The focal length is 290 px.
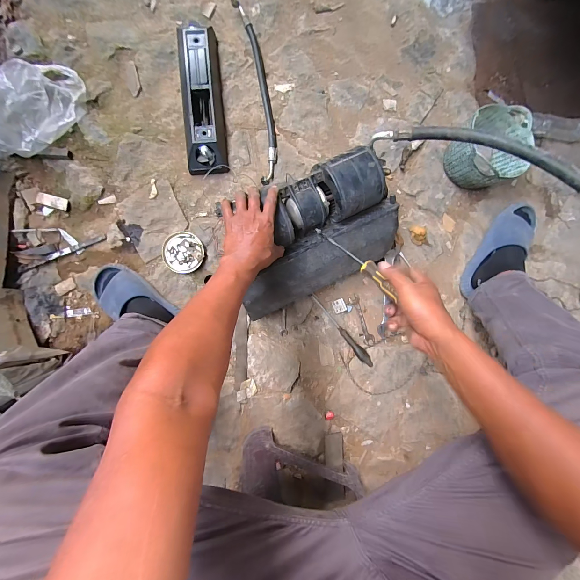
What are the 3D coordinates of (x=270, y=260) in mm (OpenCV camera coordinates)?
(-32, -50, 477)

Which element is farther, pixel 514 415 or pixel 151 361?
pixel 514 415

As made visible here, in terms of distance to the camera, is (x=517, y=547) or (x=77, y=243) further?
(x=77, y=243)

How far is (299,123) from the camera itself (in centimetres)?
79.4

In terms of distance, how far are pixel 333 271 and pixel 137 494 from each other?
546 millimetres

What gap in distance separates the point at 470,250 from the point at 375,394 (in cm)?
49.3

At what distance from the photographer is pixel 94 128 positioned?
0.739 metres

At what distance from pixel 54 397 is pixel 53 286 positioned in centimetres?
46.9

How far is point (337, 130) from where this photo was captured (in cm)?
80.8

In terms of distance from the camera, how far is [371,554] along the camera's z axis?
1.137 feet

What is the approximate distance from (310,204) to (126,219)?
51.1 centimetres

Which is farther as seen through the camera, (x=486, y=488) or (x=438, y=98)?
(x=438, y=98)

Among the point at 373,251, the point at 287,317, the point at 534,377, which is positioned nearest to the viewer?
the point at 534,377

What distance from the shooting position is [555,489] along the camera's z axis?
0.870ft

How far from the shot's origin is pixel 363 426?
76.2cm

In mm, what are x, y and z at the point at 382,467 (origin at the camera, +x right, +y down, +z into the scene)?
(248, 477, 766)

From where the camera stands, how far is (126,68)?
0.751 metres

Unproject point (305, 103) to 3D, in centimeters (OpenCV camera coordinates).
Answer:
(4.4, -52.2, 79.6)

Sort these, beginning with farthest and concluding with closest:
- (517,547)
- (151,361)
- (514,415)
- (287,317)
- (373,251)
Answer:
1. (287,317)
2. (373,251)
3. (517,547)
4. (514,415)
5. (151,361)

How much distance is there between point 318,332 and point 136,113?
0.757m

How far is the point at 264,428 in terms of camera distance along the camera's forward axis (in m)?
0.721

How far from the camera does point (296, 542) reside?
13.32 inches

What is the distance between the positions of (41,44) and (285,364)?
1.045 meters
